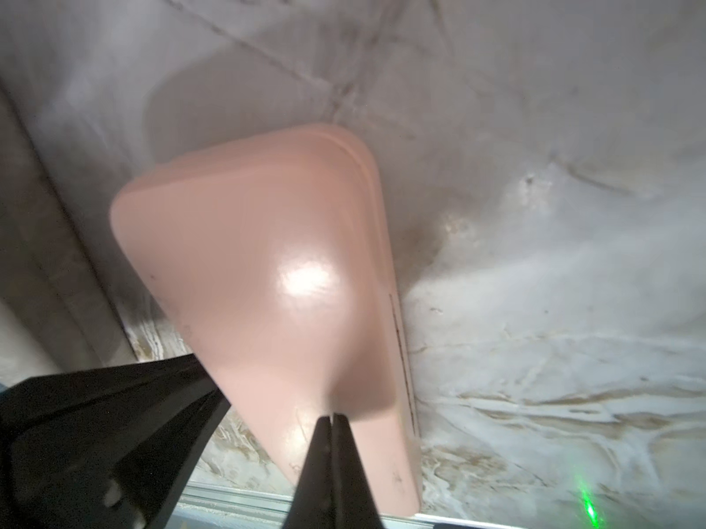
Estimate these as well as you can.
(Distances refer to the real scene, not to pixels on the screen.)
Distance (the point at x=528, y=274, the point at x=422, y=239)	3.2 cm
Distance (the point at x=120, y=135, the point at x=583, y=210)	13.4 cm
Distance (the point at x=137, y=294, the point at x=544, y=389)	17.9 cm
